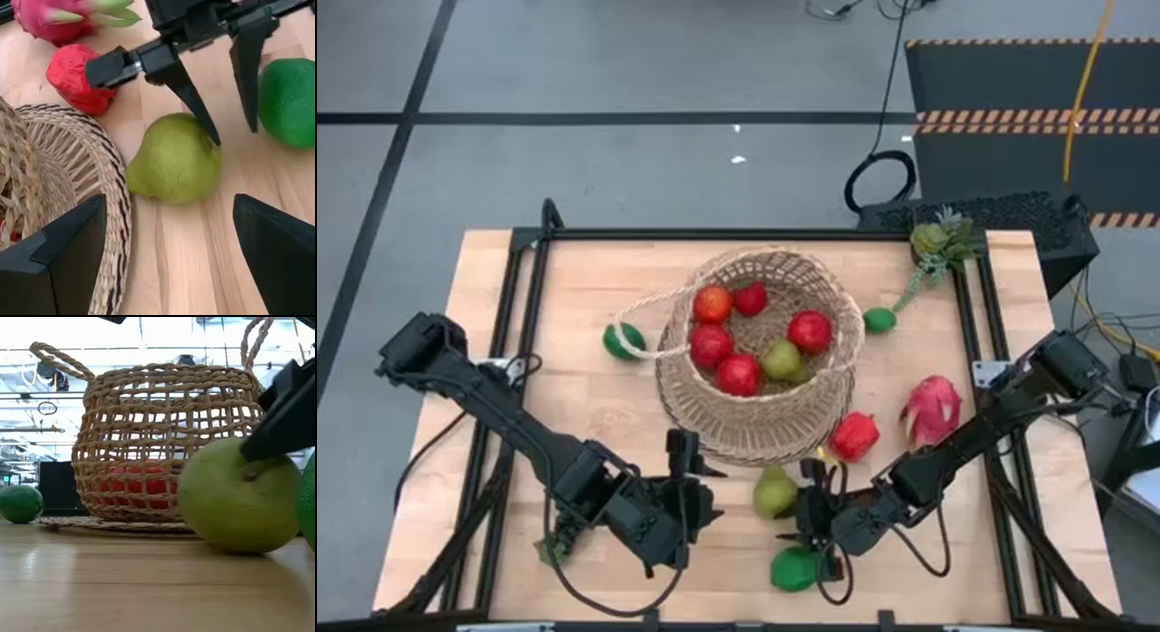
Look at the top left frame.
What two moves in the plane at right angles to the fingers would put the TCP in line with the bright green lime at <302, 103>?
A) left: 11.4 centimetres, then up: 2.2 centimetres B) right: 11.4 centimetres, then down: 2.2 centimetres C) right: 11.4 centimetres, then up: 2.2 centimetres D) left: 11.4 centimetres, then down: 2.2 centimetres
-> C)
Relative to my fingertips, how far to the side is the yellow-green pear at <174, 161>?
-> Right: 1.4 centimetres
